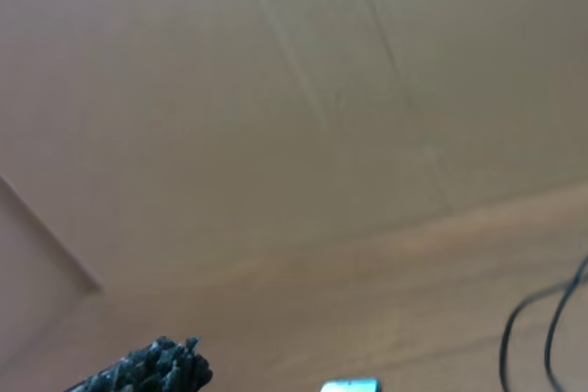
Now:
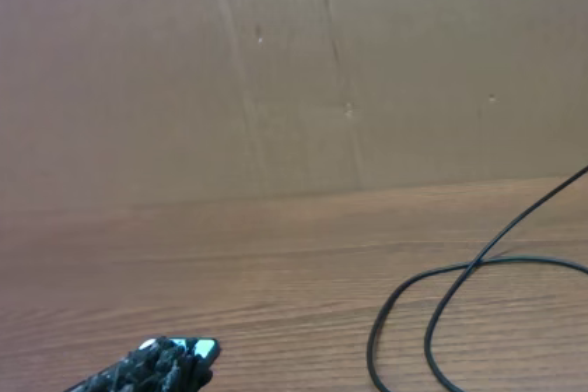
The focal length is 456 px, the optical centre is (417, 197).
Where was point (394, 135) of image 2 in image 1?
[472, 161]
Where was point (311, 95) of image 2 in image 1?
[393, 142]
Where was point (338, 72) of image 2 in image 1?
[413, 118]
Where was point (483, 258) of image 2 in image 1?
[580, 276]
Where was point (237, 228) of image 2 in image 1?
[356, 269]
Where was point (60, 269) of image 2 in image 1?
[229, 326]
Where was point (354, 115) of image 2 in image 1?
[434, 151]
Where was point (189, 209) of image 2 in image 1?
[308, 252]
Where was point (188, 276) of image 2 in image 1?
[332, 322]
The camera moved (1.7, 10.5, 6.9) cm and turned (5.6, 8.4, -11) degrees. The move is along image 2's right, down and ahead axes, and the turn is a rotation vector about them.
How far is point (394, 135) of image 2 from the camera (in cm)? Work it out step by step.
In image 1: (472, 161)
Lens distortion: small
With the camera's turn undone = (472, 161) rotated by (-5.6, -8.4, 11) degrees = (407, 210)
Shift in y = 210 − 135 = 75 px
Pixels from centre = 210 − 197 = 13 px
Depth = (focal length × move down − pixels from centre × move ahead) / shift = (456 × 10.5 − 13 × 6.9) / 75 = (4788 − 89.7) / 75 = 4698.3 / 75 = 62.6 cm
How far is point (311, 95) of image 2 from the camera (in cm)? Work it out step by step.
In image 1: (393, 142)
Lens distortion: small
With the camera's turn undone = (393, 142) rotated by (-5.6, -8.4, 11) degrees = (333, 176)
Shift in y = 176 − 95 = 81 px
Pixels from centre = 176 − 197 = -21 px
Depth = (focal length × move down − pixels from centre × move ahead) / shift = (456 × 10.5 − (-21) × 6.9) / 81 = (4788 − (-144.9)) / 81 = 4932.9 / 81 = 60.9 cm
